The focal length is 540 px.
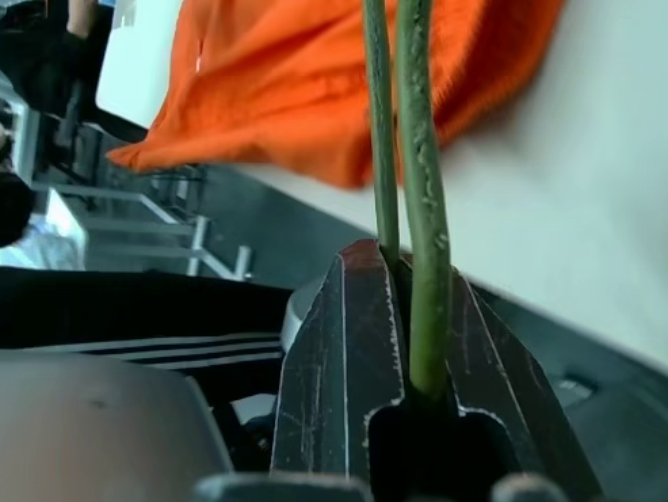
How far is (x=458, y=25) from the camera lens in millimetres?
174

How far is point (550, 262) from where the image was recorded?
172mm

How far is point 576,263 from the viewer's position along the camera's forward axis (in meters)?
0.165

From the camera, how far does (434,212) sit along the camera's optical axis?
2.38 inches

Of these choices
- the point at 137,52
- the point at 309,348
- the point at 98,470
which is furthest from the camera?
the point at 137,52

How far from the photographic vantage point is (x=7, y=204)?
15.07 inches

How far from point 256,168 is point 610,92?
0.218 m

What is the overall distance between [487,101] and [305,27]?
0.114 m

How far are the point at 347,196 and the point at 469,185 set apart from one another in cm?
7.5

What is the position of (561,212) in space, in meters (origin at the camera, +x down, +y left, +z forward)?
(-0.012, -0.073, 0.169)

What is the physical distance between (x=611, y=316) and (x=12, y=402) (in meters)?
0.267

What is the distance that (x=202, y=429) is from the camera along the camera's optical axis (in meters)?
0.287

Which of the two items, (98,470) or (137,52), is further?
(137,52)

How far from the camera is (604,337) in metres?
0.158

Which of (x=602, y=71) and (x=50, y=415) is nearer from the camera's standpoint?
(x=602, y=71)

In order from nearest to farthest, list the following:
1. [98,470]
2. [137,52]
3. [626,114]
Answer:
[626,114] < [98,470] < [137,52]

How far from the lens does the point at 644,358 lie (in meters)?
0.148

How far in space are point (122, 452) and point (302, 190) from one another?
155mm

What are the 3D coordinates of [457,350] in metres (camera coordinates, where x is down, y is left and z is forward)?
(0.012, -0.015, 0.063)

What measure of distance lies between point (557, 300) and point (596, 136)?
0.173 ft

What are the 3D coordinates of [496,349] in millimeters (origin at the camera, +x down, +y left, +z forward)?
(12, -20, 64)

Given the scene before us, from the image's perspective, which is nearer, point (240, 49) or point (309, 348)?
point (309, 348)

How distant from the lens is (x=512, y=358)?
0.064 meters
